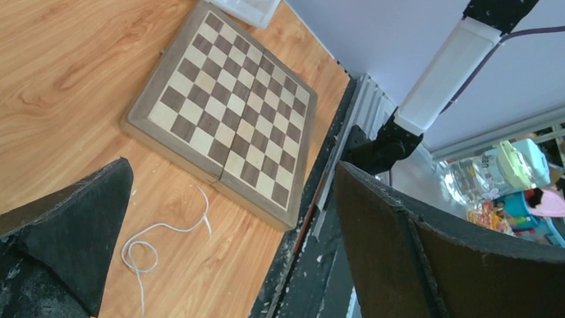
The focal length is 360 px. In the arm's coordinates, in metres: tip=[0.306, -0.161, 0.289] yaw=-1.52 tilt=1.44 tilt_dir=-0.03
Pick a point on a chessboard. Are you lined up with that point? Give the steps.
Chessboard: pixel (221, 113)
Going straight down, the gripper lands at: (76, 261)
Error right in the image ≈ 0.152 m
Error up in the image ≈ 0.216 m
Image right, in the arm's axes = (cos(yaw), sin(yaw)) = (cos(-1.52), sin(-1.52)) = (0.051, -0.999)
Image up, in the arm's axes = (-sin(yaw), cos(yaw)) = (0.999, 0.051)
Move = error right × image right + error up × image up = 0.152 × (0.051, -0.999) + 0.216 × (0.999, 0.051) = (0.224, -0.141) m
Target = tip + move = (0.306, -0.161) + (0.224, -0.141) = (0.530, -0.302) m
Length of the move = √(0.224² + (-0.141)²) = 0.265 m
Lined up (within 0.02 m)? 0.265 ≥ 0.02, so no
